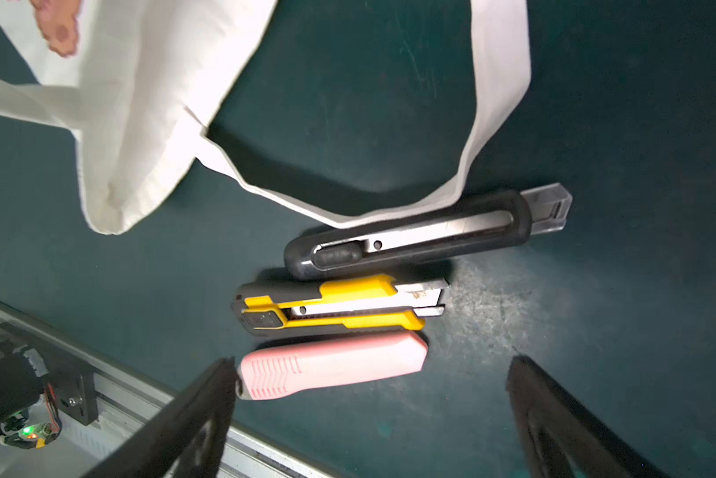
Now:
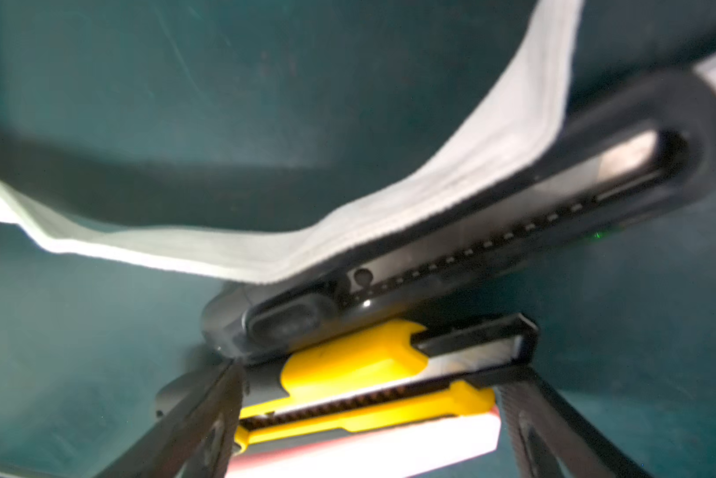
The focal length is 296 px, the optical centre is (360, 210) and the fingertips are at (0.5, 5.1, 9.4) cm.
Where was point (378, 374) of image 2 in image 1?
[370, 292]
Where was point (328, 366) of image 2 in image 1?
[347, 286]
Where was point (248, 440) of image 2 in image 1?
[287, 323]
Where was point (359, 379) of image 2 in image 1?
[361, 293]
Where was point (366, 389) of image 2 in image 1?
[360, 307]
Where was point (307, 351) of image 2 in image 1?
[336, 279]
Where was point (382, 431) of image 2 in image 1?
[363, 329]
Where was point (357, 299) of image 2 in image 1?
[371, 255]
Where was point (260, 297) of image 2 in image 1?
[327, 240]
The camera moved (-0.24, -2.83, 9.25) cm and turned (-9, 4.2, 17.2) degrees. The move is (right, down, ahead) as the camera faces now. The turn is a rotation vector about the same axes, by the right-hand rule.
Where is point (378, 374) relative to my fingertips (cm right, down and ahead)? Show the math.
In image 1: (370, 292)
Lens distortion: small
Without the rotation = (370, 292) rotated by (9, -4.2, -17.2) degrees = (365, 241)
Shift in y = 241 - 374 = -133 px
Pixels from centre = 241 - 210 = 31 px
Depth = (focal length · move down - pixels from centre · move ahead) / shift = (296 · (-2.83) - 31 · 9.25) / (-133) = (-837.68 - 286.75) / (-133) = -1124.43 / (-133) = 8.5 cm
Right of the camera ≈ 0.5 cm
Down from the camera ≈ 4.3 cm
Offset = (right, down, depth) - fingertips = (0.5, 4.3, 8.5) - (0.5, 5.1, 9.4) = (0.0, -0.8, -0.9) cm
Between the fingers? maybe
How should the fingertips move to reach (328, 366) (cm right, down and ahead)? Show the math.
In image 1: (347, 286)
Lens distortion: small
Without the rotation = (347, 286) rotated by (9, -4.2, -17.2) degrees = (342, 242)
Shift in y = 242 - 366 = -124 px
Pixels from centre = 242 - 210 = 32 px
Depth = (focal length · move down - pixels from centre · move ahead) / shift = (296 · (-2.83) - 32 · 9.25) / (-124) = (-837.68 - 296) / (-124) = -1133.68 / (-124) = 9.1 cm
Right of the camera ≈ -1.0 cm
Down from the camera ≈ 4.5 cm
Offset = (right, down, depth) - fingertips = (-1.0, 4.5, 9.1) - (0.5, 5.1, 9.4) = (-1.5, -0.6, -0.3) cm
Between the fingers? yes
